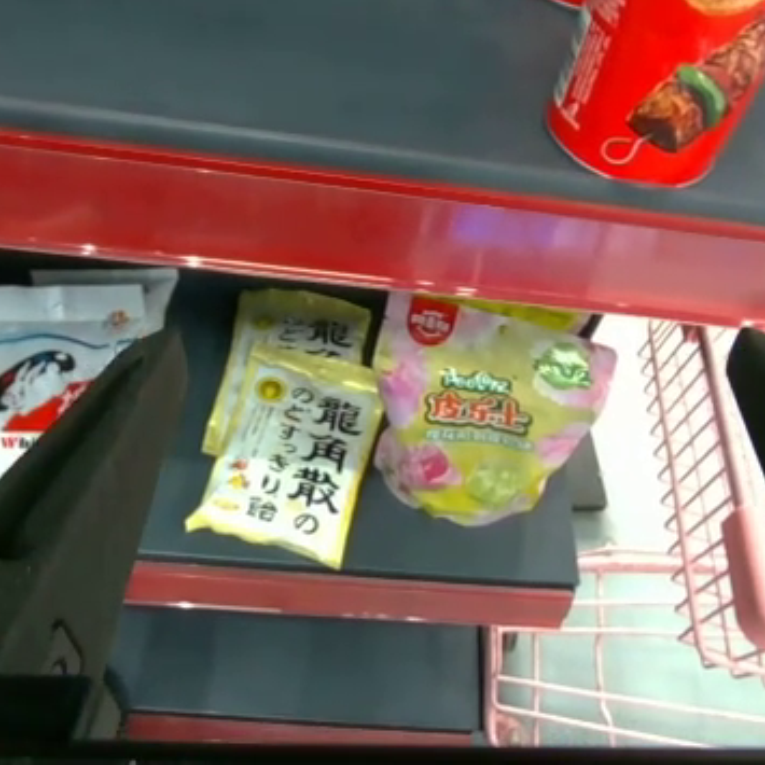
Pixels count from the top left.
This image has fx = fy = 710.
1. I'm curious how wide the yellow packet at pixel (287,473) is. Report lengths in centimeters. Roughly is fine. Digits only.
12
